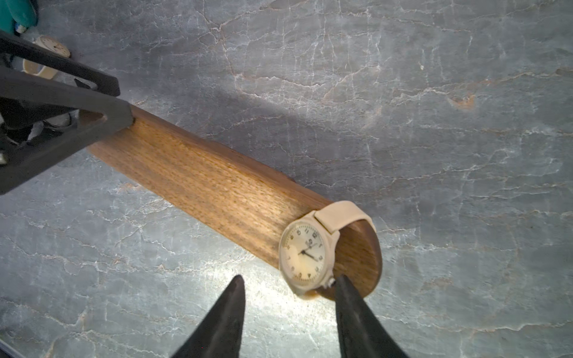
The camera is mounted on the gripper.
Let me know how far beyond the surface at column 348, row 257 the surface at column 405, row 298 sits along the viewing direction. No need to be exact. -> 7 cm
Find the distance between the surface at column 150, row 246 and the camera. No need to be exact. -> 24 cm
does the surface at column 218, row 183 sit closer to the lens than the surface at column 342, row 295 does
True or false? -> false
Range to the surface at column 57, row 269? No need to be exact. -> 27 cm
